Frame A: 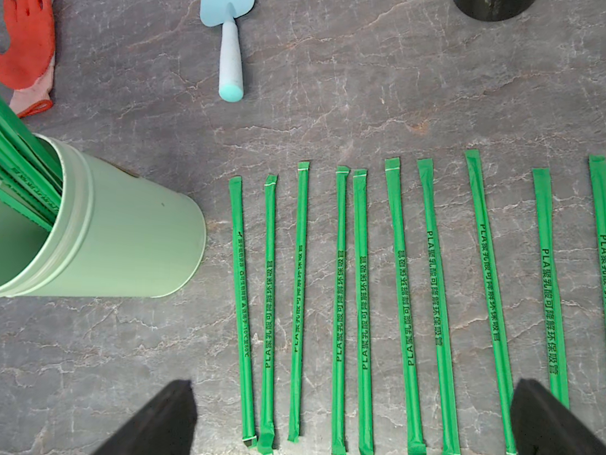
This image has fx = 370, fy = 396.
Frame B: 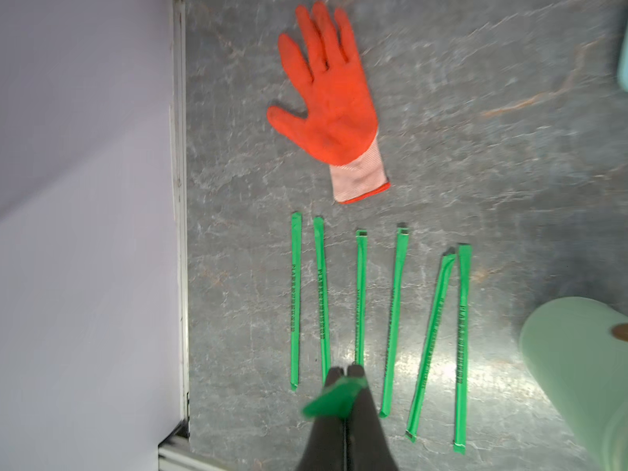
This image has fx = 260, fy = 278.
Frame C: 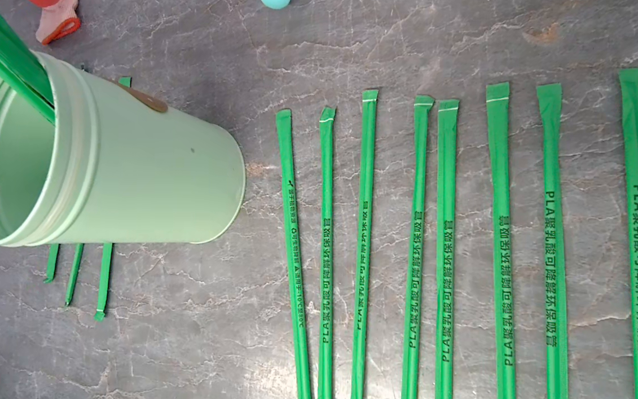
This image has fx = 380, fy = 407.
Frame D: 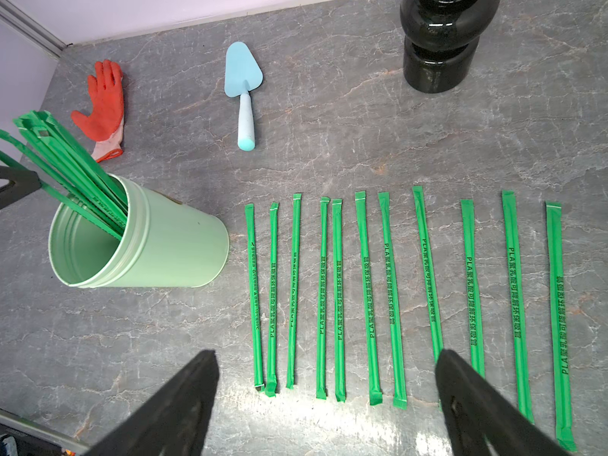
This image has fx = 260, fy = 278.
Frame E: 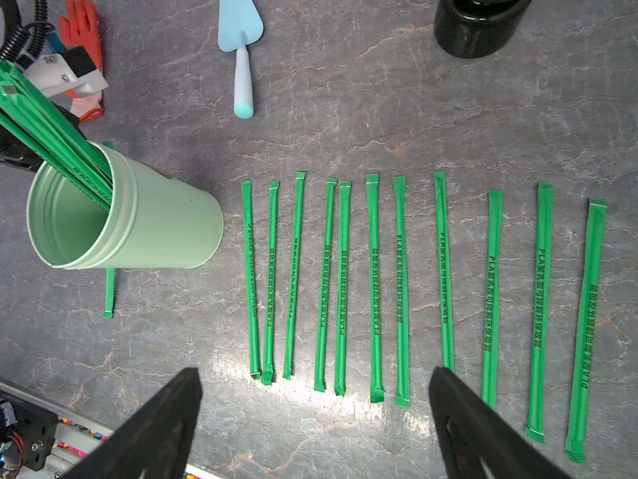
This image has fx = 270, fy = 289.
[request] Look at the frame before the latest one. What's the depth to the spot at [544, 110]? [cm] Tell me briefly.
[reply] 29 cm.
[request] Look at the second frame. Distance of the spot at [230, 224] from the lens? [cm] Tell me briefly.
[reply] It's 40 cm away.
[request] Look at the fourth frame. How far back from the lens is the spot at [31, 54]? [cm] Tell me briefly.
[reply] It's 64 cm away.
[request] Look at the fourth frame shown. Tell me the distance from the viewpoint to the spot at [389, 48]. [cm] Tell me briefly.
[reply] Roughly 38 cm.
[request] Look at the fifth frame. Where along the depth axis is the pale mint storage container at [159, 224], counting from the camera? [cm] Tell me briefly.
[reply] Somewhere near 27 cm.
